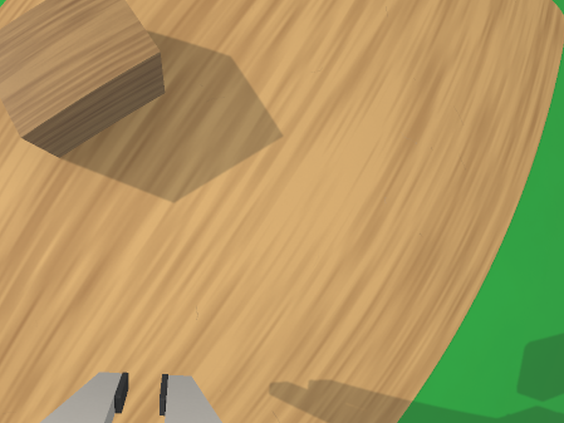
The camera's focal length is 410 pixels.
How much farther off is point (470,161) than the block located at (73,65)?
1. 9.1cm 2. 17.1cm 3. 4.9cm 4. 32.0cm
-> 1.
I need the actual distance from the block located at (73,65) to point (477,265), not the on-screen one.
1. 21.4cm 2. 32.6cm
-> 1.
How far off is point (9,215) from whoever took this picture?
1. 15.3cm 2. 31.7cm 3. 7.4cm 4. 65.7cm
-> 1.
